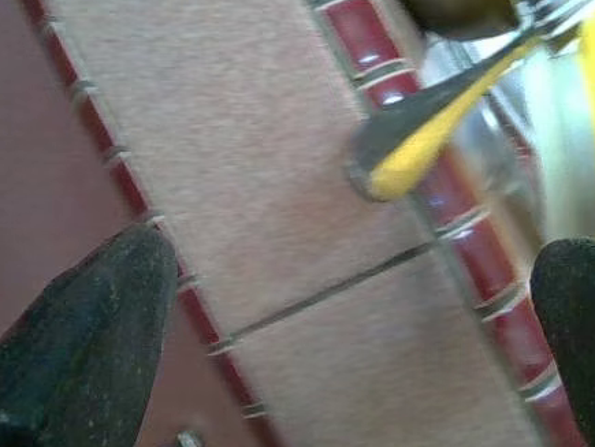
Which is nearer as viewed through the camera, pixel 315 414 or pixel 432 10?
pixel 315 414

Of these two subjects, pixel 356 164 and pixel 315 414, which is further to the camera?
pixel 315 414

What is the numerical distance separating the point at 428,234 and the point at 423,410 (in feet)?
0.14

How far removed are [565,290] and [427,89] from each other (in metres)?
0.06

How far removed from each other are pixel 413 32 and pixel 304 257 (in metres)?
0.08

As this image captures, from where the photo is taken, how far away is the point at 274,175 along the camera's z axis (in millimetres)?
134

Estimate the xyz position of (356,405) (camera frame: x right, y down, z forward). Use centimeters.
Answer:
(1.5, 4.5, 13.7)

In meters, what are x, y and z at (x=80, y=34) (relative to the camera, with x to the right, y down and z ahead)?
(-0.059, -0.051, 0.150)

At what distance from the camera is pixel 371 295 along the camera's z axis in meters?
0.13

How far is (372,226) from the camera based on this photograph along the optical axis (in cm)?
12.7

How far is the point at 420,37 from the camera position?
0.567 ft

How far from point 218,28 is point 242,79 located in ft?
0.04

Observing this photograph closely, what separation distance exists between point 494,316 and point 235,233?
0.07 meters

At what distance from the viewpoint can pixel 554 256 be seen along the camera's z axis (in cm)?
9.6

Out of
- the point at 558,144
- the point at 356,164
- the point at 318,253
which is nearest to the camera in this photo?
the point at 356,164

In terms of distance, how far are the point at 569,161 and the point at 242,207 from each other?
0.10 meters

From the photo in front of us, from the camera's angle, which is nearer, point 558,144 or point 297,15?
point 297,15

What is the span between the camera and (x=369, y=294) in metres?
0.13

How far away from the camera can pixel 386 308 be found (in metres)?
0.13

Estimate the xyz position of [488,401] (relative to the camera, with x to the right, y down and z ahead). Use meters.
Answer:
(0.043, 0.040, 0.124)

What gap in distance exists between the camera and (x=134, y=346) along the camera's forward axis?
0.267 ft

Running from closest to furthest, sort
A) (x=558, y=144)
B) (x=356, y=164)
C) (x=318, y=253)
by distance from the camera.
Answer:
(x=356, y=164)
(x=318, y=253)
(x=558, y=144)

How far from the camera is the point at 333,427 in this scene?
0.14 metres
